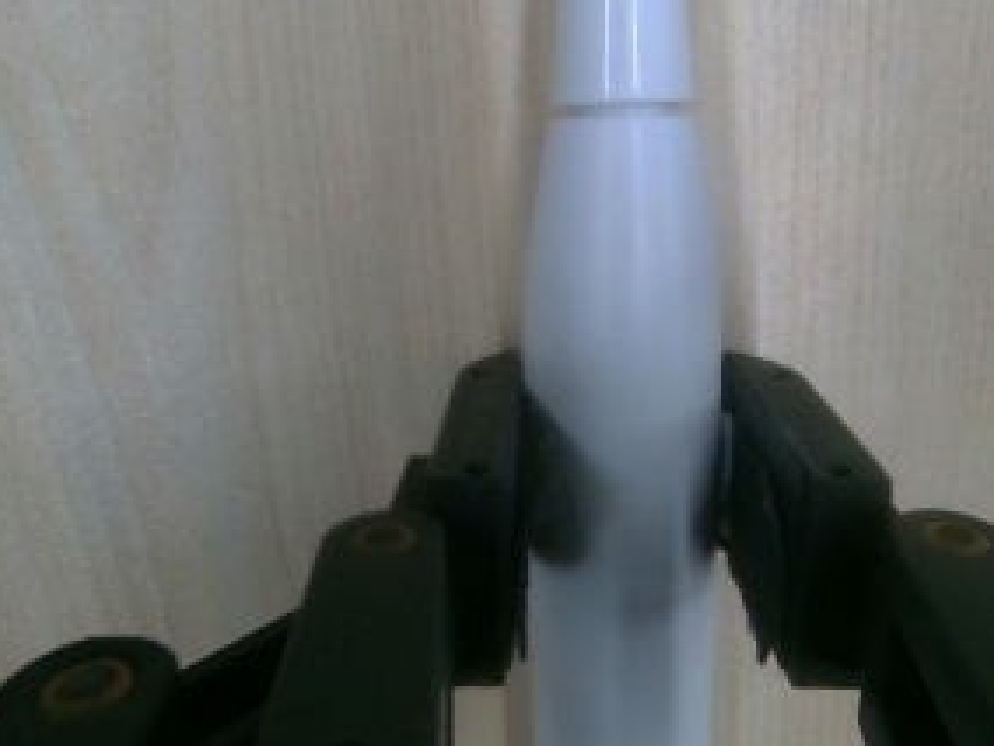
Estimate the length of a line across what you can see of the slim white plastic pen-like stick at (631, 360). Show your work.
True size ~ 2.2 cm
Edge pixels: (526, 360), (719, 360)
Size in pixels = 719 - 526 = 193 px
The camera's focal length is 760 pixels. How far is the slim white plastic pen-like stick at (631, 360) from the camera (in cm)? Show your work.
Depth = focal length * true size / size in pixels = 760 * 2.2 / 193 = 8.7 cm
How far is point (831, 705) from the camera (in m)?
0.14
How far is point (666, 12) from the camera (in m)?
0.08
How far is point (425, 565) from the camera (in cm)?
6.5
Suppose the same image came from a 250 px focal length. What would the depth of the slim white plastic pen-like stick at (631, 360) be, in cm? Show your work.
Depth = focal length * true size / size in pixels = 250 * 2.2 / 193 = 2.8 cm
